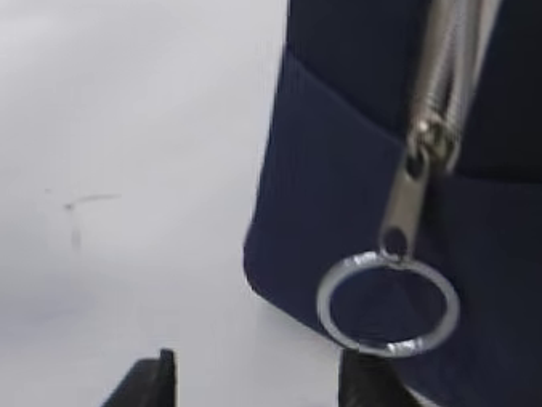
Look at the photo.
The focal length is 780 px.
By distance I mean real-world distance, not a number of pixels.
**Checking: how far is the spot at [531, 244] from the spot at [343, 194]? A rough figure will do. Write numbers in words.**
Forty-five millimetres

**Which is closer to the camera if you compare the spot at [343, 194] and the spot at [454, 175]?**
The spot at [454, 175]

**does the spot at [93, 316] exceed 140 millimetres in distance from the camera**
Yes

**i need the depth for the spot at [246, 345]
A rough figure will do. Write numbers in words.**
Two hundred forty-two millimetres

